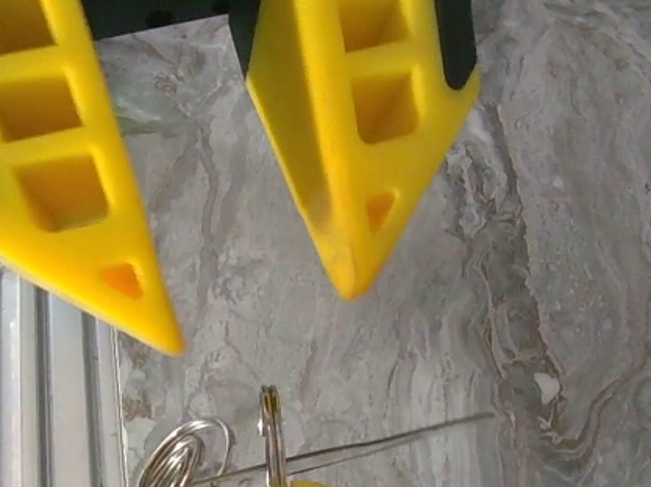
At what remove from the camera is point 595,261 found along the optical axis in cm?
49.5

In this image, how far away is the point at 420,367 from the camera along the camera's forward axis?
42.3 centimetres

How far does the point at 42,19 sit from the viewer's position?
8.5 centimetres

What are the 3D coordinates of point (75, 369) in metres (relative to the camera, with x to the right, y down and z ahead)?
(-0.161, 0.081, 0.375)

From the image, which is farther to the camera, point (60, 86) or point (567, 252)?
point (567, 252)

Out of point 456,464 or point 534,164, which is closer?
point 456,464

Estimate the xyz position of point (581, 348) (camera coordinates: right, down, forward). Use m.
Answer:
(0.186, 0.077, 0.456)

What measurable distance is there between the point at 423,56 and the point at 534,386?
0.384 meters

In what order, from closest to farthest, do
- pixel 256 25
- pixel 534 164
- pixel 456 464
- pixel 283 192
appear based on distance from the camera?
pixel 256 25 → pixel 456 464 → pixel 283 192 → pixel 534 164

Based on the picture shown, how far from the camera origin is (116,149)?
8.4 cm

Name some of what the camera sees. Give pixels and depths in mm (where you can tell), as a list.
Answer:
- key [395,442]: 395 mm
- keyring [270,430]

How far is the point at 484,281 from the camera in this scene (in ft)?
1.530

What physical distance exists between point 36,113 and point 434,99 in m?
0.059

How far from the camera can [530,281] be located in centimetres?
47.4

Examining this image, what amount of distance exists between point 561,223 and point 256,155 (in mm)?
249

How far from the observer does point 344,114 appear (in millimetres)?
93

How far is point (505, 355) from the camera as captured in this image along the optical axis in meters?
0.441

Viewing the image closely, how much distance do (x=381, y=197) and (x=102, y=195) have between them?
1.73 inches
